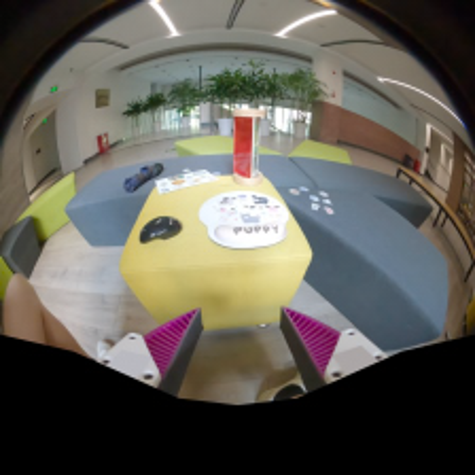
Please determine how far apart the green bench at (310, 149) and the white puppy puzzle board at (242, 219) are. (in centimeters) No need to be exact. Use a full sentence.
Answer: The vector from the green bench at (310, 149) to the white puppy puzzle board at (242, 219) has a length of 126 cm.
